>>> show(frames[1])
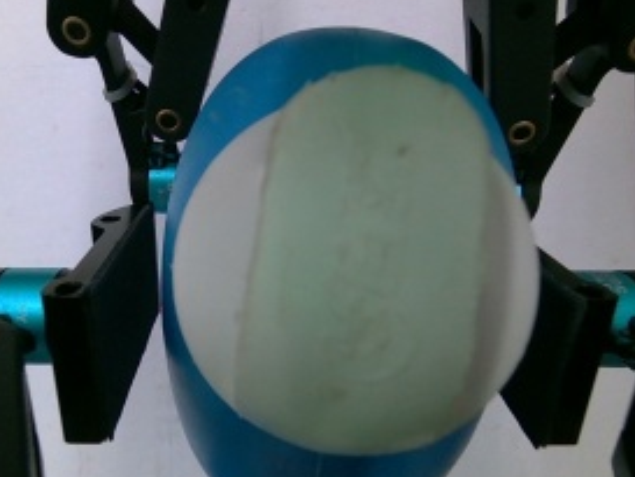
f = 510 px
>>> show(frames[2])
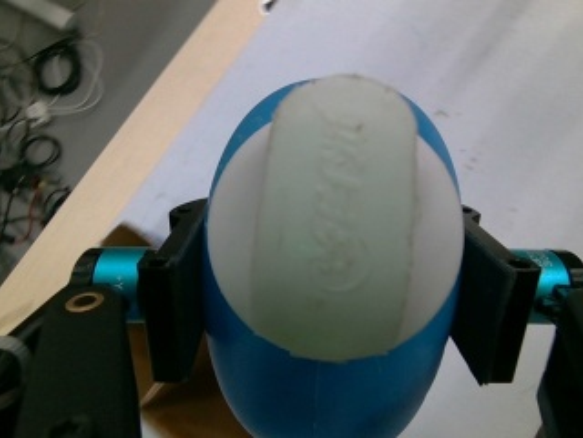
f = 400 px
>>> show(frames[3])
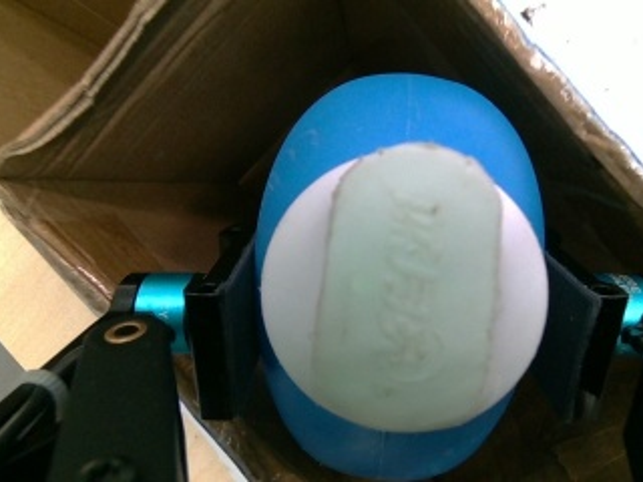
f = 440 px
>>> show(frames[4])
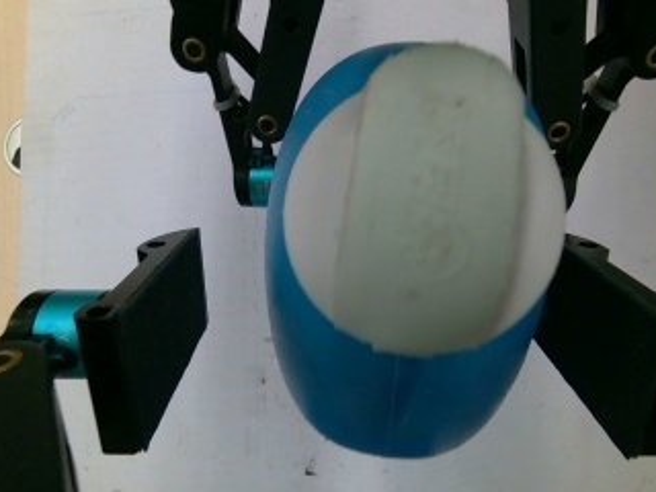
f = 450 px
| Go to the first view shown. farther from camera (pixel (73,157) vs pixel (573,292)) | Pixel (73,157) |
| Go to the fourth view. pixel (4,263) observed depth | 39cm |
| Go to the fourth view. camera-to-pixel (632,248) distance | 32cm |
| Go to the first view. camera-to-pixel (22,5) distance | 33cm |
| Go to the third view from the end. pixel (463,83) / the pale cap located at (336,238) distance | 48cm |
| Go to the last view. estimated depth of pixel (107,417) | 7cm |
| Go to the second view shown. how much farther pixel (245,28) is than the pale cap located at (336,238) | 49cm |
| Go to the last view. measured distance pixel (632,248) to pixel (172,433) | 37cm |
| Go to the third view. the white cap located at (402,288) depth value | 6cm |
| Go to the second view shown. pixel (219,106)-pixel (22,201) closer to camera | Pixel (219,106) |
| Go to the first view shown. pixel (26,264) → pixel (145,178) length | 27cm |
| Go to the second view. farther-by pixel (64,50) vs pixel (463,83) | 91cm |
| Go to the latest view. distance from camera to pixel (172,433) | 35cm |
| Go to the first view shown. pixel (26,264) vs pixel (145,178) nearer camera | Pixel (145,178) |
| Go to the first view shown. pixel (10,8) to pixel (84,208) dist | 16cm |
